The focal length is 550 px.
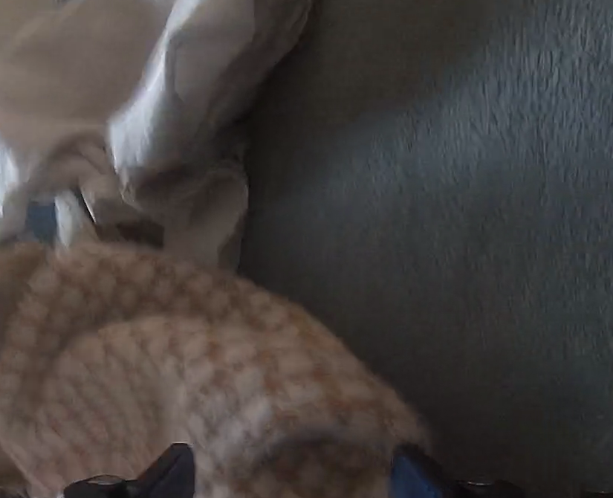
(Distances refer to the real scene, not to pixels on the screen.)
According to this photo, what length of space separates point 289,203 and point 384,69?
0.066m

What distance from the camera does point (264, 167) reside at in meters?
0.235

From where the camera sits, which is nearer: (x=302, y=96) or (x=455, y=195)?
(x=455, y=195)

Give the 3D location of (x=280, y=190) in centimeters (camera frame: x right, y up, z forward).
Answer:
(-1.0, 2.3, 22.4)

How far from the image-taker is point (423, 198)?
0.528ft

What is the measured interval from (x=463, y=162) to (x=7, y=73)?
0.970 ft

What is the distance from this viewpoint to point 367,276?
0.178m

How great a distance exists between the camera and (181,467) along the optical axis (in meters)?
0.108

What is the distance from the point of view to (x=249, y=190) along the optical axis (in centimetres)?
24.3

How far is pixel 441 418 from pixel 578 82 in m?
0.096

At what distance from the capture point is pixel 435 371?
0.150 metres

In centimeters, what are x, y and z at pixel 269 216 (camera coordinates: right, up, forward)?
(-1.5, 1.3, 22.9)

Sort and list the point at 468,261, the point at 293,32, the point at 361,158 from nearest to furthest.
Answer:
1. the point at 468,261
2. the point at 361,158
3. the point at 293,32

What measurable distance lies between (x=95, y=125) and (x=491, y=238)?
225mm

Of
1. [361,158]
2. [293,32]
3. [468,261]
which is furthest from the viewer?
[293,32]

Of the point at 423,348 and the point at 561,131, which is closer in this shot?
the point at 561,131

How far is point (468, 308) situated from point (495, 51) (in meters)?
0.072

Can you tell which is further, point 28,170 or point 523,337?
point 28,170

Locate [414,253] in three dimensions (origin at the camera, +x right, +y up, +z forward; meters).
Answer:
(0.032, -0.001, 0.162)

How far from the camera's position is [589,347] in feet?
0.374

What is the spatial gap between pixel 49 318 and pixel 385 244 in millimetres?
129

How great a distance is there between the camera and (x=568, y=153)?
0.404 ft

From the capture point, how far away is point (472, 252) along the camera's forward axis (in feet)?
0.473
